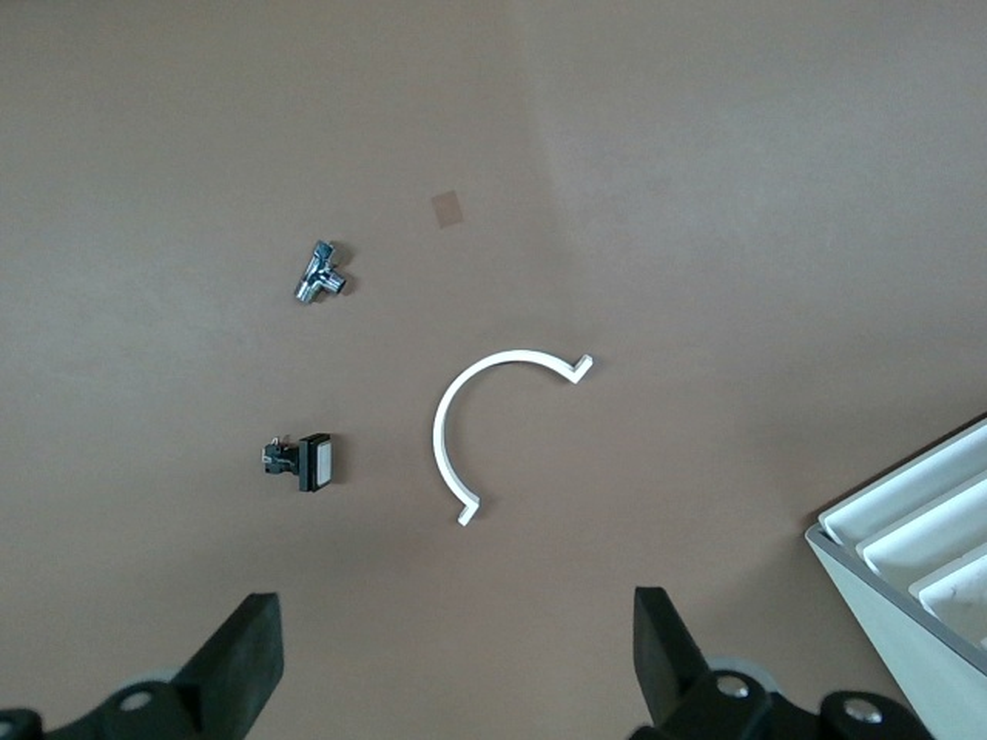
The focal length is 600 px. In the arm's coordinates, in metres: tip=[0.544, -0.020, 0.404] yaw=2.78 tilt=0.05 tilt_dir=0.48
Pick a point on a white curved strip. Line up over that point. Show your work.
White curved strip: pixel (574, 373)
Going straight down, the gripper lands at: (501, 388)
Error right in the image ~ 0.067 m
Error up in the image ~ 0.015 m
Image right, in the arm's axes = (cos(yaw), sin(yaw)) = (cos(2.78), sin(2.78)) = (-0.935, 0.354)
Image up, in the arm's axes = (-sin(yaw), cos(yaw)) = (-0.354, -0.935)
Move = error right * image right + error up * image up = 0.067 * (-0.935, 0.354) + 0.015 * (-0.354, -0.935) = (-0.068, 0.010) m
New position = tip + move = (0.544, -0.020) + (-0.068, 0.010) = (0.476, -0.010) m
Distance to move = sqrt((-0.068)**2 + 0.010**2) = 0.069 m
Lined up before the move (within 0.02 m)? 0.069 >= 0.02, so no
